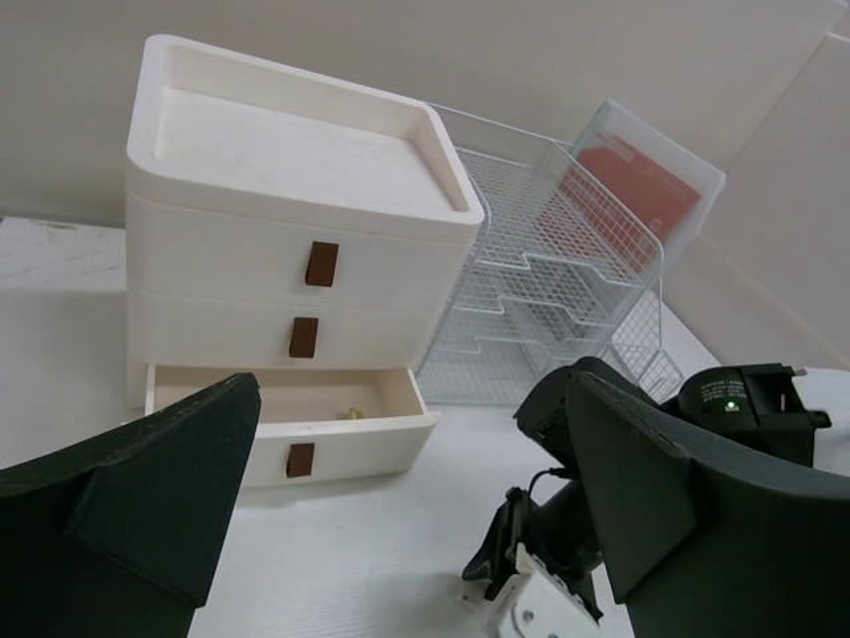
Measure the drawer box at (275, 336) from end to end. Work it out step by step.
Real span ≈ 25.8 cm
Opposite edges: (129, 325), (425, 348)
Span in pixels = √((425 - 129)² + (348 - 325)²) = 297 px
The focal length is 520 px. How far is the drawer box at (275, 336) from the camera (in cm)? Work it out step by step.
Distance = focal length × real span / span in pixels = 520 × 25.8 / 297 = 45.2 cm
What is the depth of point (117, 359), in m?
0.515
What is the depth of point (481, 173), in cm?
77.1
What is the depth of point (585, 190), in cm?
75.0
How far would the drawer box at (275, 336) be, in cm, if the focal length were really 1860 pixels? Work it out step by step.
Distance = focal length × real span / span in pixels = 1860 × 25.8 / 297 = 161.6 cm
